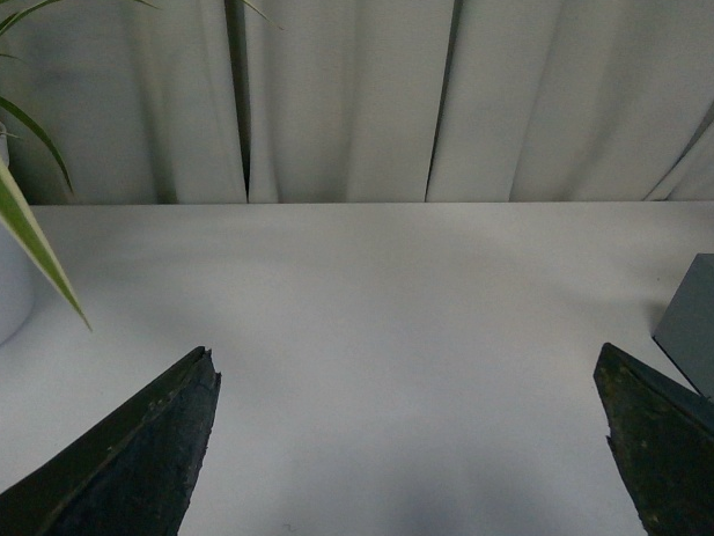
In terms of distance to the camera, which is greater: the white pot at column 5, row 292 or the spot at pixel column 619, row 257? spot at pixel column 619, row 257
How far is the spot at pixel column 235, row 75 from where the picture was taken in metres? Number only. 0.46
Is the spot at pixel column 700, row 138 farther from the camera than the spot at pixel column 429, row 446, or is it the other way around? spot at pixel column 700, row 138
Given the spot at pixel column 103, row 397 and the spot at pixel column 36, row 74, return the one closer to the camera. spot at pixel column 103, row 397
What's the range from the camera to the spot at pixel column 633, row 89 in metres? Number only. 0.50
